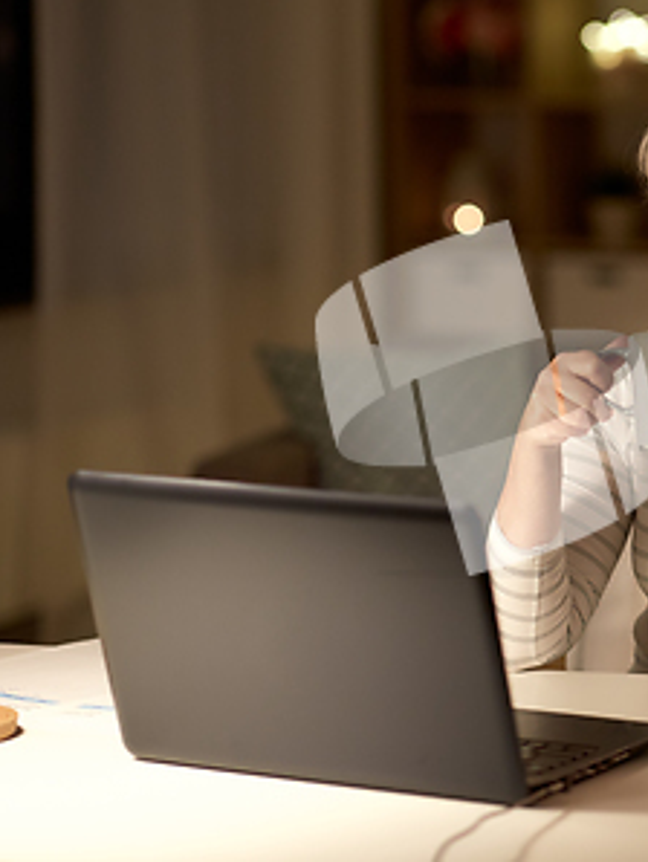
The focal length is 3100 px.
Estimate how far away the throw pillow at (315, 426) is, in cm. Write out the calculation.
Edge pixels: (260, 344), (418, 497)
True span ≈ 27.2 cm
Span in pixels = √((418 - 260)² + (497 - 344)²) = 220 px
Distance = focal length · true span / span in pixels = 3100 · 27.2 / 220 = 383.3 cm
